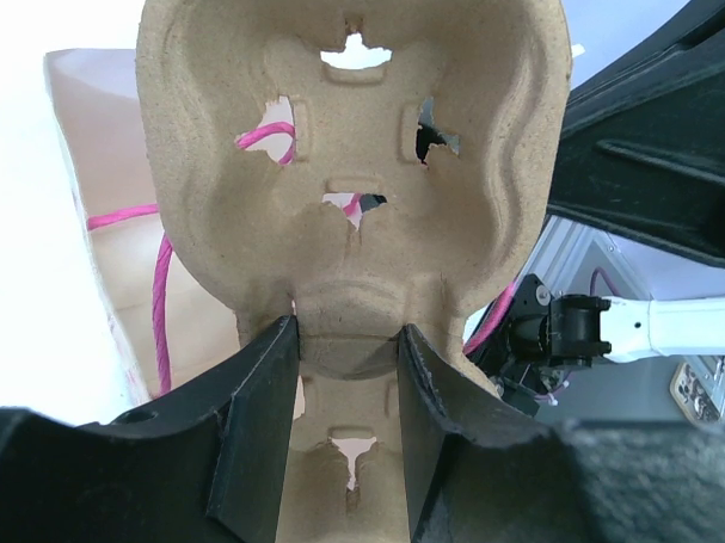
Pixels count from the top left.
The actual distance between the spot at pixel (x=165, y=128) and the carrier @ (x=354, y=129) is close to 2.1 inches.
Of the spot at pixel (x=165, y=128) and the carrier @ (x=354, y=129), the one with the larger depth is the carrier @ (x=354, y=129).
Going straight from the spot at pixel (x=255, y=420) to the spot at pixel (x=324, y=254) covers 2.6 inches.
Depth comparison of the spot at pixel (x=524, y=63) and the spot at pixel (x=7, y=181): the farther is the spot at pixel (x=7, y=181).
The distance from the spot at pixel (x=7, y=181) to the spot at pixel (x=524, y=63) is 17.0 inches.
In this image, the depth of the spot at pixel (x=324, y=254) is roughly 5.7 inches.
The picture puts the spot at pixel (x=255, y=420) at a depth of 3.5 inches.
